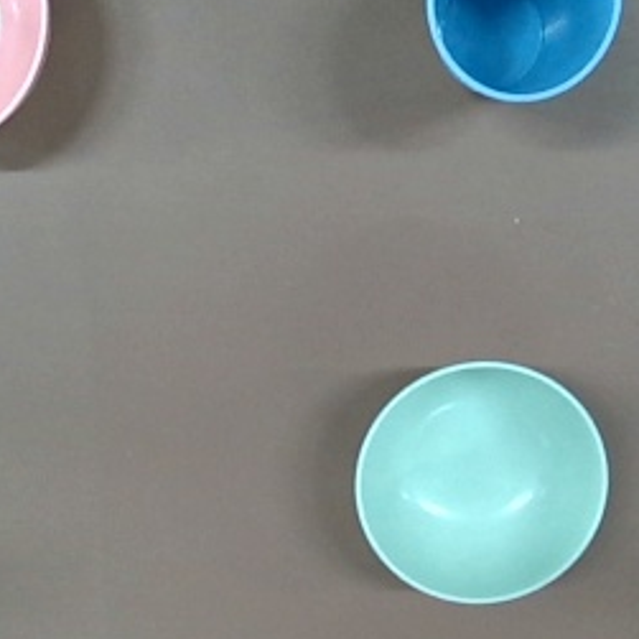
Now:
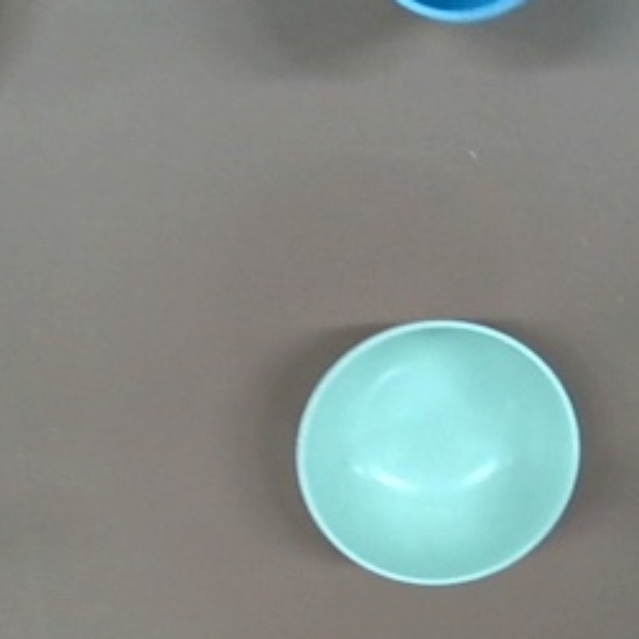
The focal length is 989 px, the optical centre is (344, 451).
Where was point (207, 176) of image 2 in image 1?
[282, 231]
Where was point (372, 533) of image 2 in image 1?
[417, 556]
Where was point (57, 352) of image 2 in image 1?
[137, 383]
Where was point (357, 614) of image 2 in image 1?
[396, 637]
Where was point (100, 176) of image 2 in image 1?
[188, 228]
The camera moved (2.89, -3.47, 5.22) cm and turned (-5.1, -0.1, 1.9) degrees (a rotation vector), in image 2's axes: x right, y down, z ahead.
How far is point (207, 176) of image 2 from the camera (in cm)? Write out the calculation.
Same point in image 1: (282, 231)
Lens distortion: small
Corrected for the turn = (282, 231) rotated by (5.1, 0.1, -1.9) degrees = (273, 139)
Shift in x = 273 − 207 = 66 px
Pixels from centre = 273 − 344 = -71 px
Depth = (focal length × move right − pixels from centre × move ahead) ÷ shift = (989 × 2.89 − (-71) × 5.22) ÷ 66 = (2858.21 − (-370.62)) ÷ 66 = 3228.83 ÷ 66 = 48.9 cm
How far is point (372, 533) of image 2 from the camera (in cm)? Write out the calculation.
Same point in image 1: (417, 556)
Lens distortion: small
Corrected for the turn = (417, 556) rotated by (5.1, 0.1, -1.9) degrees = (420, 465)
Shift in y = 465 − 533 = -68 px
Pixels from centre = 465 − 451 = 14 px
Depth = (focal length × move down − pixels from centre × move ahead) ÷ shift = (989 × (-3.47) − 14 × 5.22) ÷ (-68) = (-3431.83 − 73.08) ÷ (-68) = -3504.91 ÷ (-68) = 51.5 cm
